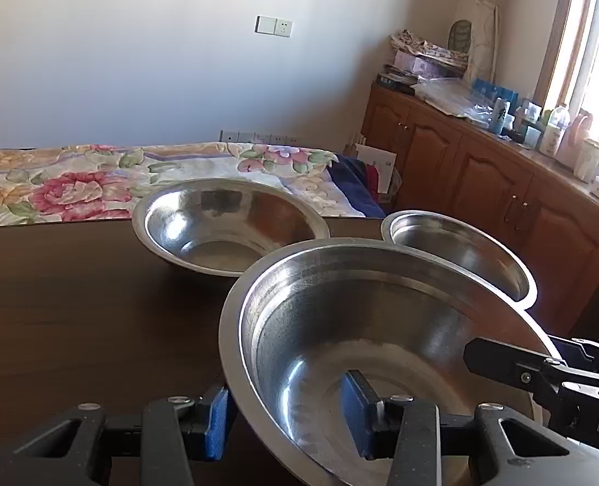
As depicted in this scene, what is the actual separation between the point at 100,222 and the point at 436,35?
2.256 meters

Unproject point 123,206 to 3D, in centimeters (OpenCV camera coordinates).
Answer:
(-40.1, -8.9, 88.2)

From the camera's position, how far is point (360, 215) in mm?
1060

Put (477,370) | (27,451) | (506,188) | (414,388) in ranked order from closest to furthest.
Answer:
(27,451) → (477,370) → (414,388) → (506,188)

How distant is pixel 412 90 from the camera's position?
5.947ft

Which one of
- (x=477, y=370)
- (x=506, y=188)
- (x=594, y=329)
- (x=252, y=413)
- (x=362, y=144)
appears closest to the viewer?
(x=252, y=413)

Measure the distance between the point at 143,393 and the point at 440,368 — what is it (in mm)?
158

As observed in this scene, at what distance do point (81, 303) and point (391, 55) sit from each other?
7.116ft

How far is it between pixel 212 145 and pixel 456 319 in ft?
3.838

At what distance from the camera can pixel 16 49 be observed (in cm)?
139.3

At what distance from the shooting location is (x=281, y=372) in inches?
7.40

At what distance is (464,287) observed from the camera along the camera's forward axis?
215 mm

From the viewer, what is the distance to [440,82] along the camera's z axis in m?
1.683

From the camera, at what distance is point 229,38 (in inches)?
68.81

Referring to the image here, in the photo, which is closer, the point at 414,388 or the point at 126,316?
the point at 414,388

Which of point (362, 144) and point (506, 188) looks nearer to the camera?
point (506, 188)

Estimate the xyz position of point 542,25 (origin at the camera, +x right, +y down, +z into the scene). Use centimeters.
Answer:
(108.6, -101.9, 142.5)

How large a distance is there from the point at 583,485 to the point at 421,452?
34 millimetres

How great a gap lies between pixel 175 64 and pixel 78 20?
0.529 m

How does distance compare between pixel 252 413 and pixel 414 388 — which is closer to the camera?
pixel 252 413

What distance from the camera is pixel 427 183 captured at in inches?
66.96

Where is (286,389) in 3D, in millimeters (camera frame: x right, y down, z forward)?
(-6, 68, 185)

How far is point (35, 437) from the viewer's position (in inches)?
2.70
